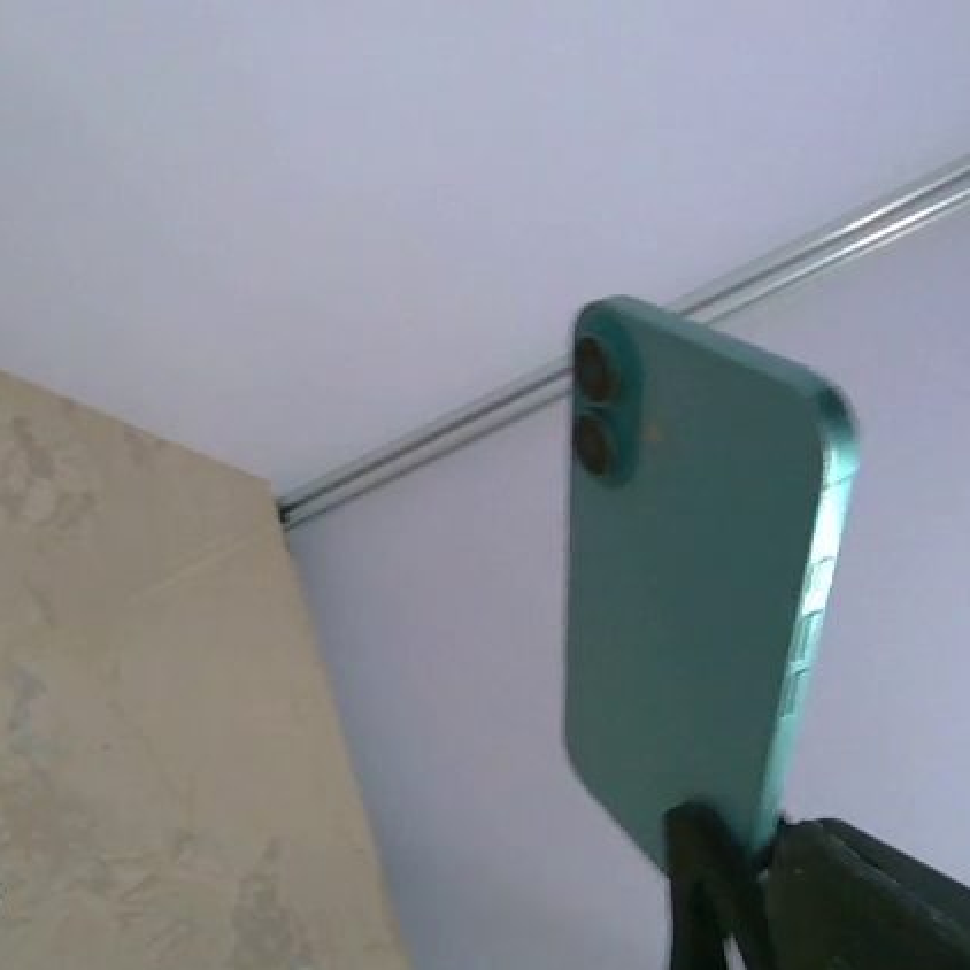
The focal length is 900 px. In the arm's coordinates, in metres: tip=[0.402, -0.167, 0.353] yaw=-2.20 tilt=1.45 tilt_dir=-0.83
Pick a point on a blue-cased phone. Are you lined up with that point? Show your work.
Blue-cased phone: pixel (713, 447)
Where the gripper would land, going straight down: left of the image
Error right in the image: about 0.036 m
Error up in the image: about 0.088 m
Image right, in the arm's axes = (cos(yaw), sin(yaw)) = (cos(-2.20), sin(-2.20)) = (-0.589, -0.808)
Image up, in the arm's axes = (-sin(yaw), cos(yaw)) = (0.808, -0.589)
Move = error right * image right + error up * image up = 0.036 * (-0.589, -0.808) + 0.088 * (0.808, -0.589) = (0.050, -0.081) m
Goal = tip + move = (0.402, -0.167) + (0.050, -0.081) = (0.452, -0.248) m
Length of the move = sqrt(0.050^2 + (-0.081)^2) = 0.095 m
Lined up (within 0.02 m)? 0.095 >= 0.02, so no
